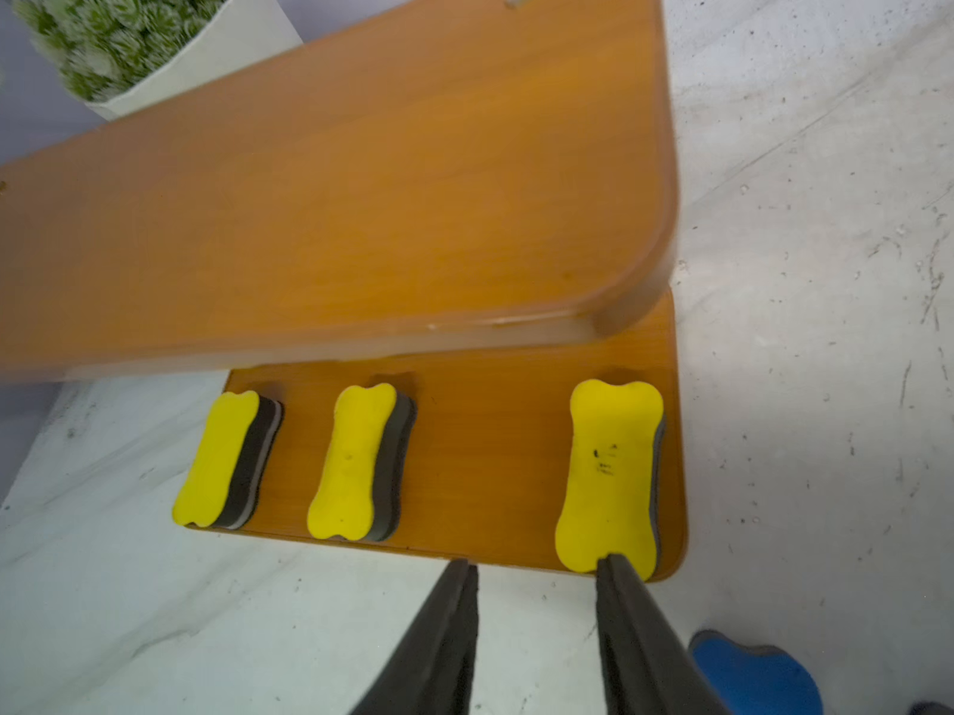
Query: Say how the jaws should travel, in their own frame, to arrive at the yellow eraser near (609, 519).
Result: Right: 0.028 m; down: 0.033 m; forward: 0.046 m.
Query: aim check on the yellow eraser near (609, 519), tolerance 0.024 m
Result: No.
